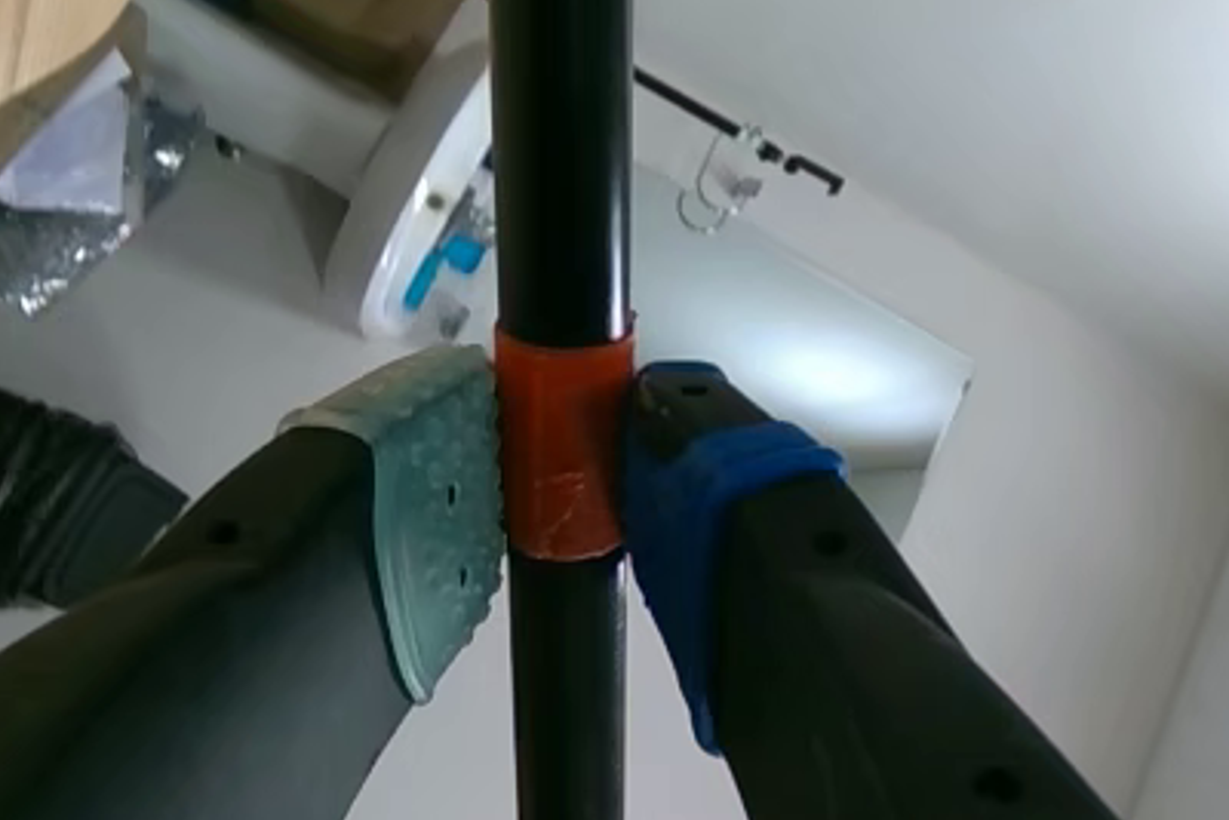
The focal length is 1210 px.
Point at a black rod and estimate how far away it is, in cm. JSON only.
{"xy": [563, 96], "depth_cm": 10.7}
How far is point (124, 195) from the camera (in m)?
1.896
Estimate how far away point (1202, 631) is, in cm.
265.8
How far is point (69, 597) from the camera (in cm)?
190.4
